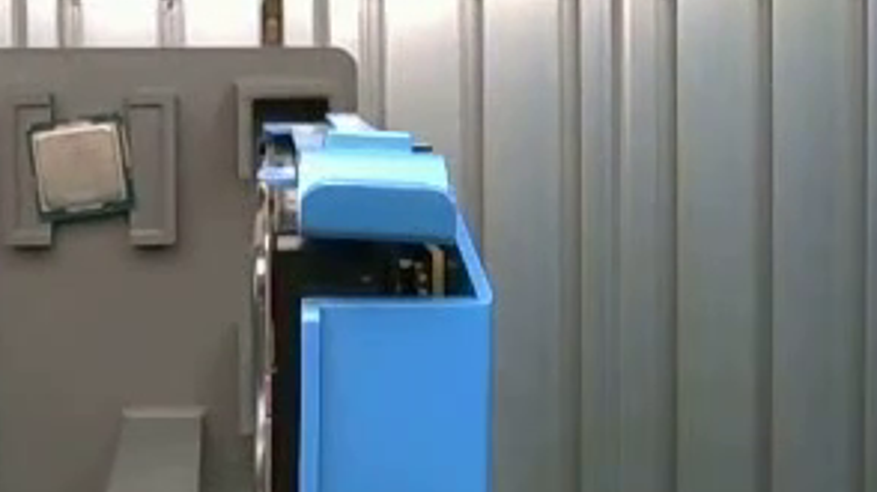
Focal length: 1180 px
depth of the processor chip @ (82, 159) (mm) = 447
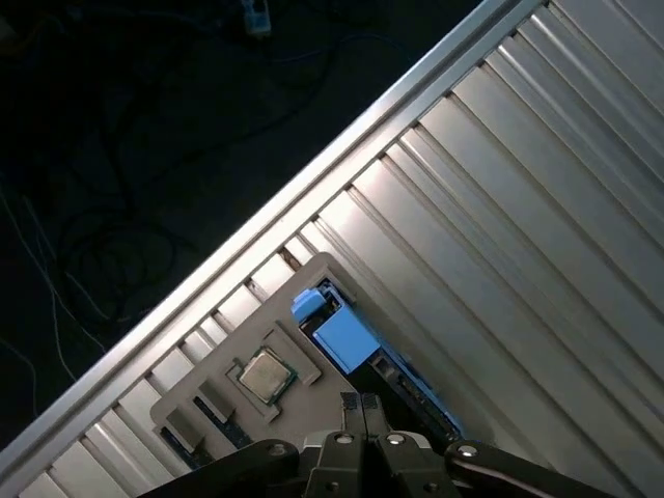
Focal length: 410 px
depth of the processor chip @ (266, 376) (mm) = 333
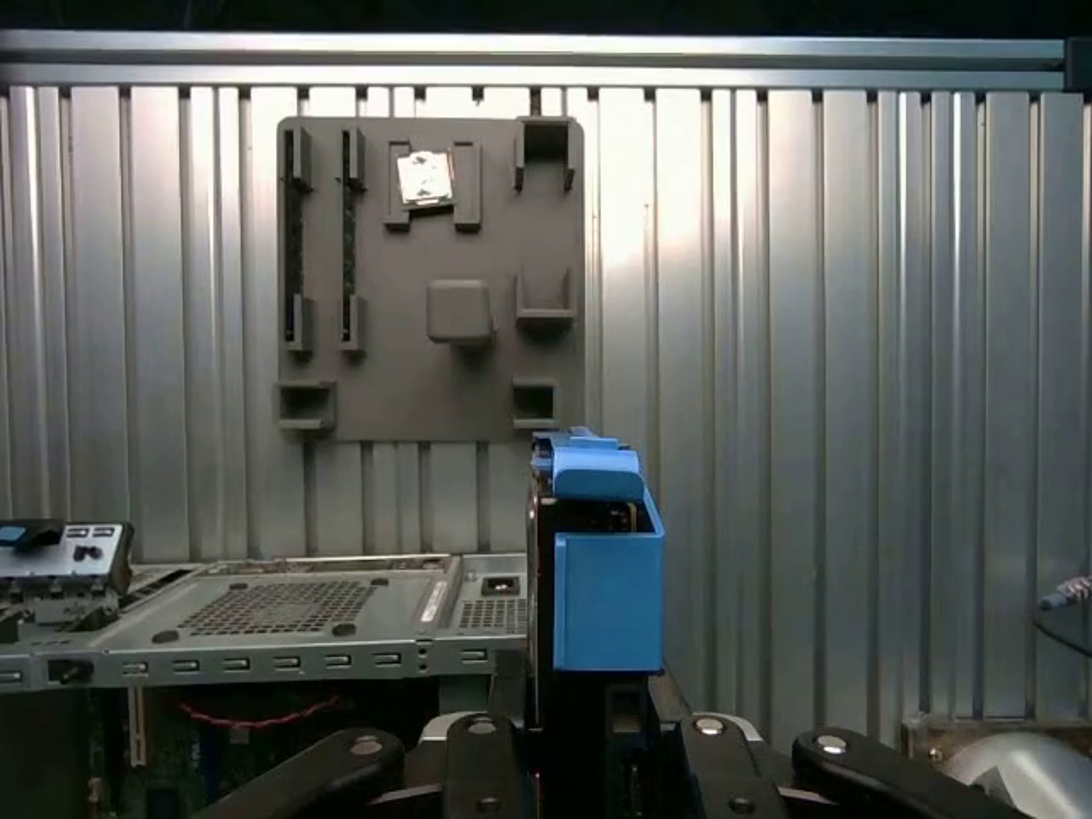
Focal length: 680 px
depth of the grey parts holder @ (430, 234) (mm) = 456
